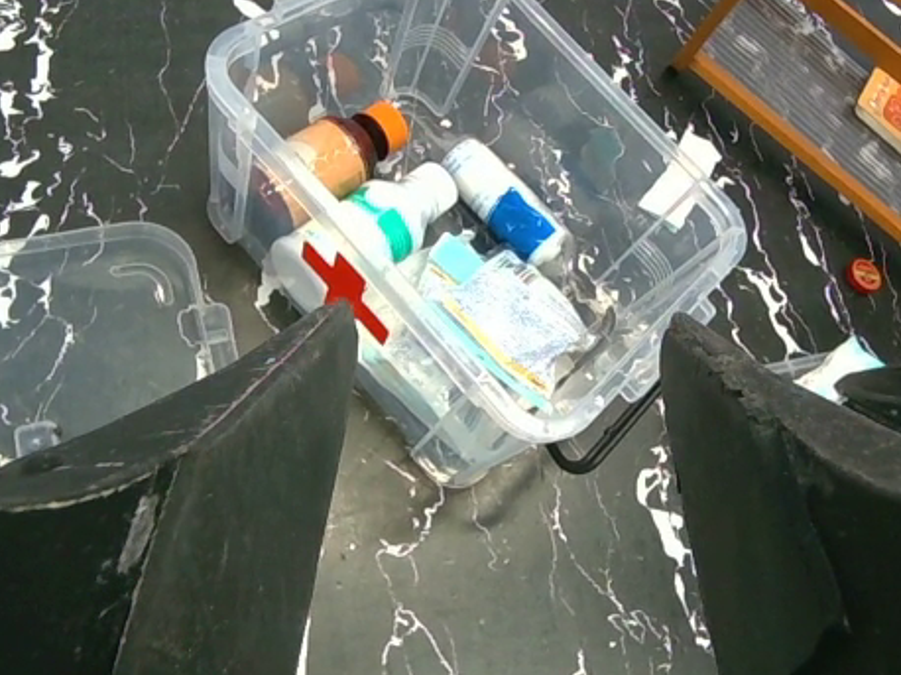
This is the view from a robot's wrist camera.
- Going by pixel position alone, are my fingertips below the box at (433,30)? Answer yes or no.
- Yes.
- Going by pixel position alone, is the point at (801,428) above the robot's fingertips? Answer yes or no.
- No.
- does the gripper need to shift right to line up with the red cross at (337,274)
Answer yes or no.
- No
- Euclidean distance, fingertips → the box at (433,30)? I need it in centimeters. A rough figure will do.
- Approximately 31 cm.
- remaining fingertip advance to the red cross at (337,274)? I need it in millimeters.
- 120 mm more.
